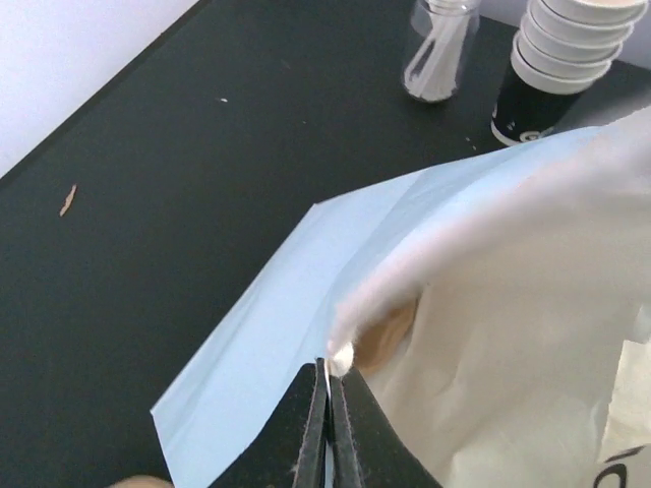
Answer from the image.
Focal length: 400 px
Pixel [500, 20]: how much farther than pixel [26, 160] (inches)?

approx. 4.4 in

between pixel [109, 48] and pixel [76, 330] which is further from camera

pixel [109, 48]

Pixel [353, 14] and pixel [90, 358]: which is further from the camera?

pixel [353, 14]

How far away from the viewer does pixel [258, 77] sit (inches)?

approx. 20.8 in

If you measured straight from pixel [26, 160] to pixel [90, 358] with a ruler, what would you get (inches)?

approx. 11.0 in

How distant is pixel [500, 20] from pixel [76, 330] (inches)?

approx. 27.4 in

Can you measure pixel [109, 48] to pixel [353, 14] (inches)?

approx. 13.6 in

